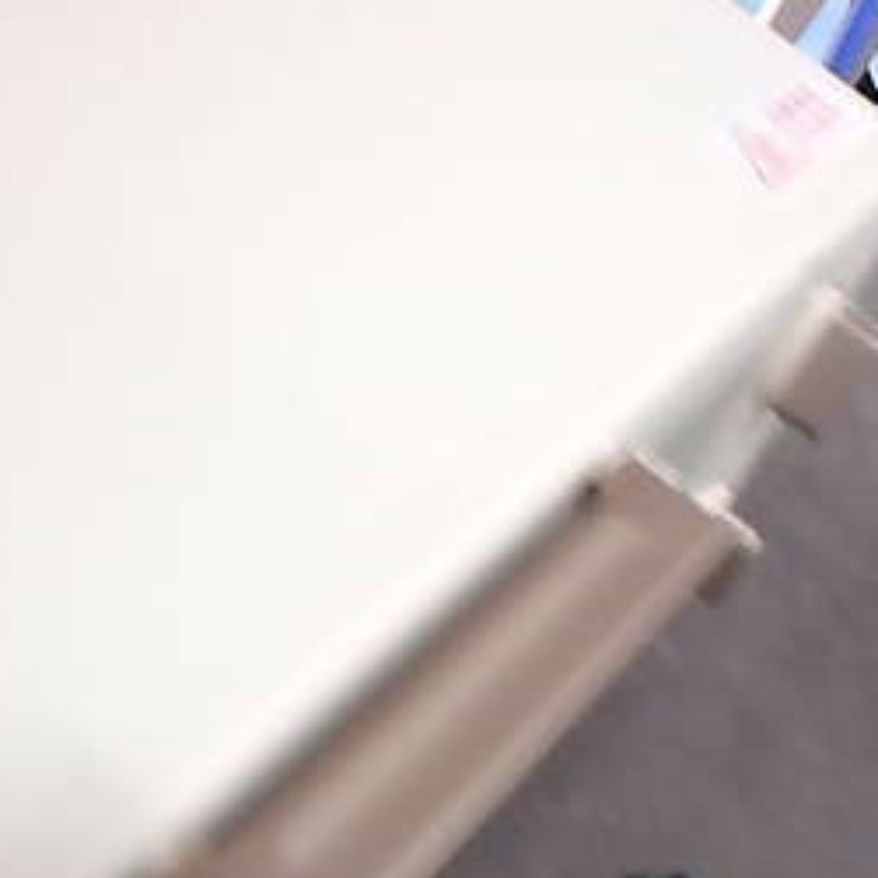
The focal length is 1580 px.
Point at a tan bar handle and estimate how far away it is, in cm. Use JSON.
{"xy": [445, 760], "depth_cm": 25.3}
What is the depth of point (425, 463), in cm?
27.0
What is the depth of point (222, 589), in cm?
23.8
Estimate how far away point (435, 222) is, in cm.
30.9
